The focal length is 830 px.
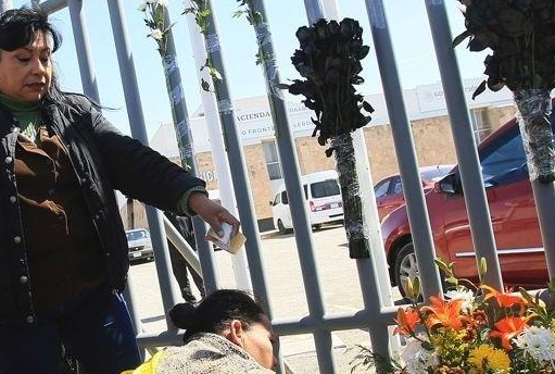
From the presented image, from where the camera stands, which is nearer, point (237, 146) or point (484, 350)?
point (484, 350)

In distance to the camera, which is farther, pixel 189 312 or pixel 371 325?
pixel 371 325

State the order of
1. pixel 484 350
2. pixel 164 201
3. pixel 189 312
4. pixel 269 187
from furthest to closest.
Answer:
pixel 269 187
pixel 164 201
pixel 484 350
pixel 189 312

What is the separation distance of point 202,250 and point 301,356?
10.3 ft

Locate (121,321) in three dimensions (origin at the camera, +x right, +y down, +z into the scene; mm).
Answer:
(-591, 507, 3062)

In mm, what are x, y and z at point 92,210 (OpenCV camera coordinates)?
(-674, 85, 2967)

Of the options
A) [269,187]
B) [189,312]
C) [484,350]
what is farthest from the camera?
[269,187]

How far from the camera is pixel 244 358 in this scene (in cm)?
185

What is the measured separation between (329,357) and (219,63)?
132 centimetres

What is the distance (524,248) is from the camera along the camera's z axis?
5.51 meters

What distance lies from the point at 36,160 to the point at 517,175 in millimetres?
3671

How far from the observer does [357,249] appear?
3301 mm

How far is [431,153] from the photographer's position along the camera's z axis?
29510mm

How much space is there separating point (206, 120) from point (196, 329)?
2.00m

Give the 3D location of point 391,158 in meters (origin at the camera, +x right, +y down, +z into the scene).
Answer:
(4.00, -0.99, 30.16)

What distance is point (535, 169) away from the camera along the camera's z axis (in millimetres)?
2918

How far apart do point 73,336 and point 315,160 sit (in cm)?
2796

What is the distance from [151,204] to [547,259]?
4.93ft

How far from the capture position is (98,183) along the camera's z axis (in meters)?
3.00

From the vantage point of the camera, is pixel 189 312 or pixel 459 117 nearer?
pixel 189 312

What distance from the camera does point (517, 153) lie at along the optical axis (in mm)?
5761

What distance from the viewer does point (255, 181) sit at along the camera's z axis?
28177 millimetres

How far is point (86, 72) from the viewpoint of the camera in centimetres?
405
